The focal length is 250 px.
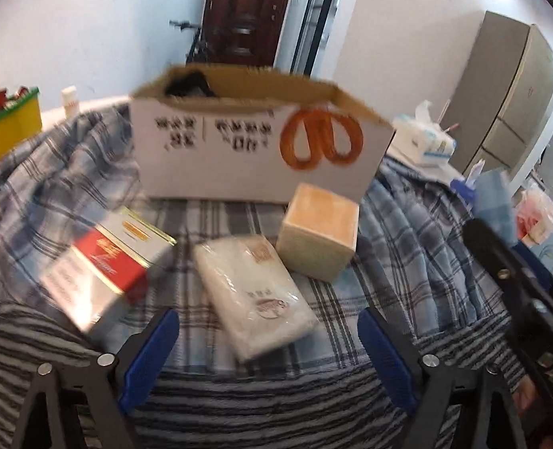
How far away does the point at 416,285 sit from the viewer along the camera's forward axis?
0.18 metres

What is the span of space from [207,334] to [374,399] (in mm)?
109

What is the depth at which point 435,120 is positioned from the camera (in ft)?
4.82

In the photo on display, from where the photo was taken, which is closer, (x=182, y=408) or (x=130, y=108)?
(x=182, y=408)

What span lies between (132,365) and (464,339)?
0.22 metres

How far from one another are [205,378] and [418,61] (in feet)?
6.00

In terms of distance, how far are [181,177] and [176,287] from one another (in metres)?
0.09

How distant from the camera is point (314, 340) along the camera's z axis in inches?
5.87

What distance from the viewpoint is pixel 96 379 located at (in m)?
0.05

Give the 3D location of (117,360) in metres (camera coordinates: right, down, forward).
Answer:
(-0.052, 0.044, 0.059)

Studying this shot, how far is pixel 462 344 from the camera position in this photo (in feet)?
0.44

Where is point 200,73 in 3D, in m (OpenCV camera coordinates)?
(-0.082, -0.171, 0.227)

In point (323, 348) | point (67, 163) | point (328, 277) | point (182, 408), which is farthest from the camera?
point (67, 163)

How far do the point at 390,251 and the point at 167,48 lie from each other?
2.46m

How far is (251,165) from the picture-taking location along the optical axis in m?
0.19

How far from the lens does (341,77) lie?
126.3cm

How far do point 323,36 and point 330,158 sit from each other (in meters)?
2.38

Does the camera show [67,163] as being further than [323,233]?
Yes

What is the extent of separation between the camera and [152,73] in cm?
150.7

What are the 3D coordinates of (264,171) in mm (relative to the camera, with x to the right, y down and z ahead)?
(-9, -44, 197)

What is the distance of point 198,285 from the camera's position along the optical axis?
15.7 centimetres

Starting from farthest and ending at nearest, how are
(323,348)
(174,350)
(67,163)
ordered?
(67,163), (323,348), (174,350)

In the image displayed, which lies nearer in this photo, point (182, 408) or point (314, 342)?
point (182, 408)
